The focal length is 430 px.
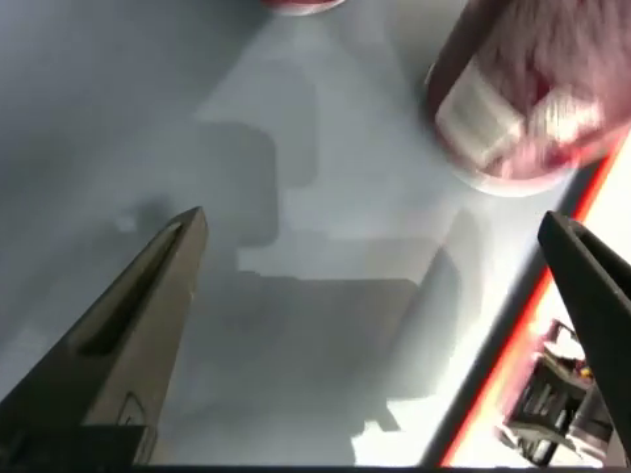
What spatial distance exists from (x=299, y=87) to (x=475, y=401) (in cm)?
13.7

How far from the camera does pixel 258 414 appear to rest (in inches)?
5.89

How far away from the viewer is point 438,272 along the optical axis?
0.16m

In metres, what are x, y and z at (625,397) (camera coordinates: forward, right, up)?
(0.085, 0.064, -0.033)

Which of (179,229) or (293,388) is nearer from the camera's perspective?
(179,229)

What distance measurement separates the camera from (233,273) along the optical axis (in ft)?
0.52

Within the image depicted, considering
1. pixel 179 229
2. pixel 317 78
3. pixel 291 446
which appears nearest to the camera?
pixel 179 229

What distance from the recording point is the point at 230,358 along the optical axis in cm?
15.4

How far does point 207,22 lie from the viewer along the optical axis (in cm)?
18.0

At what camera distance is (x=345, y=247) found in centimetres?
16.1

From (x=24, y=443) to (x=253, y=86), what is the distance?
14.2cm

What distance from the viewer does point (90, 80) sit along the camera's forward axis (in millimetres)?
175

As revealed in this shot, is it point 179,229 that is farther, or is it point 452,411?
point 452,411

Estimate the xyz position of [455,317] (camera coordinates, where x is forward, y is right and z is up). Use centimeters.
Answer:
(15.6, 5.2, -3.0)

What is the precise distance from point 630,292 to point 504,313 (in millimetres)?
67

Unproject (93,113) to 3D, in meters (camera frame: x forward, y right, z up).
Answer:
(0.173, -0.084, 0.047)

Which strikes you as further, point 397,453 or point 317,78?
point 317,78

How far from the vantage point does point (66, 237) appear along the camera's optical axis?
16.3cm

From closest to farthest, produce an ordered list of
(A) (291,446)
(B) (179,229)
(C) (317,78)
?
(B) (179,229) < (A) (291,446) < (C) (317,78)

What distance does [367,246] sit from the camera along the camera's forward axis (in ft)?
0.53

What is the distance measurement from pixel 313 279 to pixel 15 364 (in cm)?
10.6

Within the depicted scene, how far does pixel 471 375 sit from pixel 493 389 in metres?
0.01

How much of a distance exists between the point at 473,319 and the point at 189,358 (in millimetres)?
103
